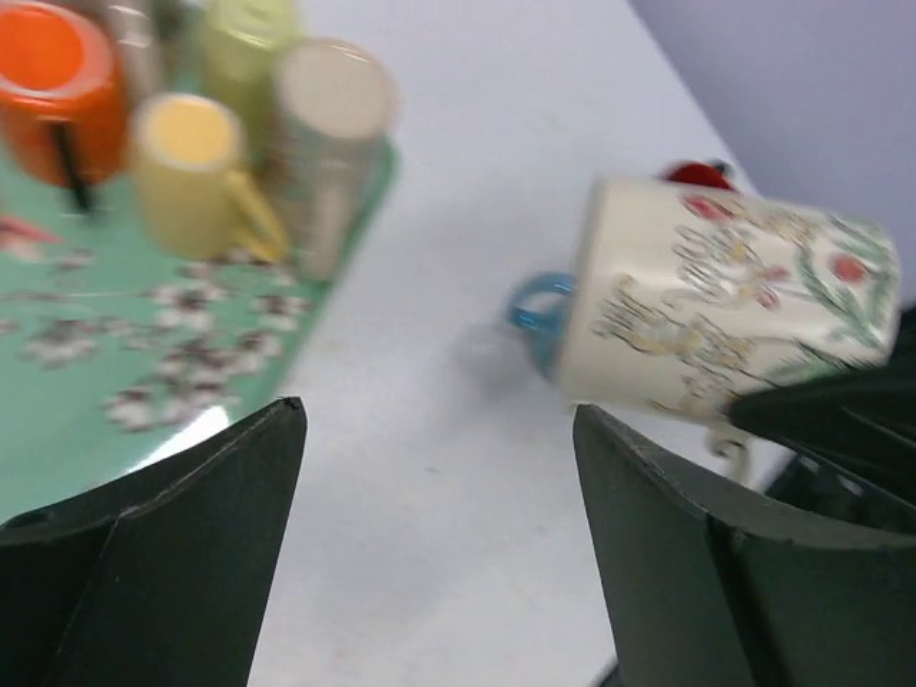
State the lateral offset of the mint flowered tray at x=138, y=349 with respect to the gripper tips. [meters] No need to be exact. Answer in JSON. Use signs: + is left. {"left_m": 0.22}
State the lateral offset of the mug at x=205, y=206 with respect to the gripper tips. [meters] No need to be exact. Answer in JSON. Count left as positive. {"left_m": 0.16}
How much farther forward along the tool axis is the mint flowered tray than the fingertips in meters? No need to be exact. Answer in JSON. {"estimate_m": 0.16}
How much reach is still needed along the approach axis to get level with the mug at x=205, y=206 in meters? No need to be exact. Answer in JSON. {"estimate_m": 0.22}
